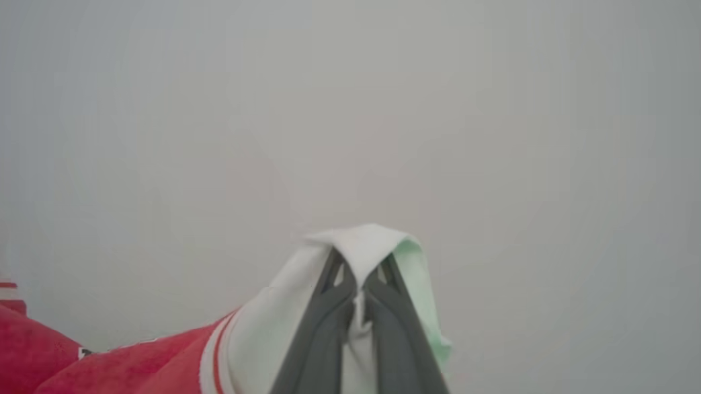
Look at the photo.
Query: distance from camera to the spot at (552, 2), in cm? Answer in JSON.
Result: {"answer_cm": 30.9}
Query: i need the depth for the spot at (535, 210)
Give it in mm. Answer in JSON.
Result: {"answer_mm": 350}
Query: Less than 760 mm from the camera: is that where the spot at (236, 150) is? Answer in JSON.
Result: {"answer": true}
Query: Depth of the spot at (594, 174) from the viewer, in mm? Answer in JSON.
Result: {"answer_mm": 334}
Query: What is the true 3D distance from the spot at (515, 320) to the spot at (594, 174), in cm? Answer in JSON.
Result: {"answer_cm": 17.9}
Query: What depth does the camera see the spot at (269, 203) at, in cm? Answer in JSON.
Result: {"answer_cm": 41.4}
